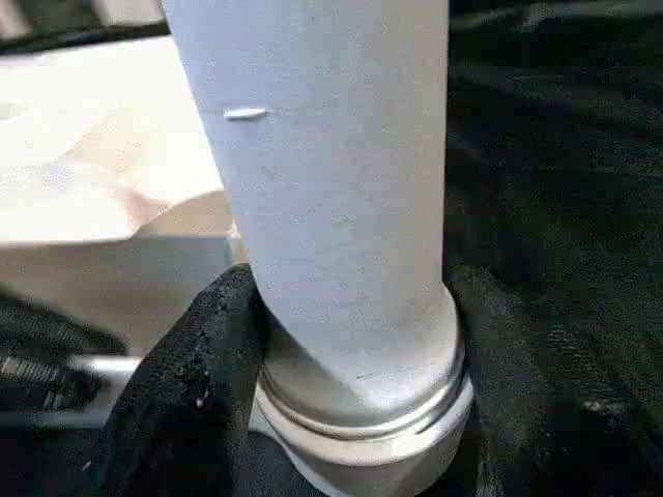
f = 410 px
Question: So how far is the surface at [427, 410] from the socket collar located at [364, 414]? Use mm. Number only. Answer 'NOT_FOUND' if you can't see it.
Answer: 12

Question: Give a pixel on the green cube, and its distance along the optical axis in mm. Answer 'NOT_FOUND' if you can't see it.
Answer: NOT_FOUND

